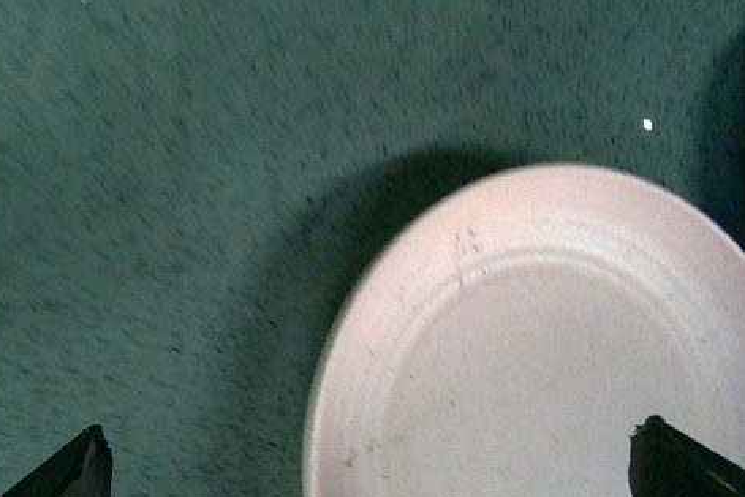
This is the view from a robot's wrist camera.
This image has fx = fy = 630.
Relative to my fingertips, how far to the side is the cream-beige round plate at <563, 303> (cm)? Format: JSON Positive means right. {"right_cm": 9.9}
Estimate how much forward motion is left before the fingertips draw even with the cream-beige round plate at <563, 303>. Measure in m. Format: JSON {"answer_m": 0.154}
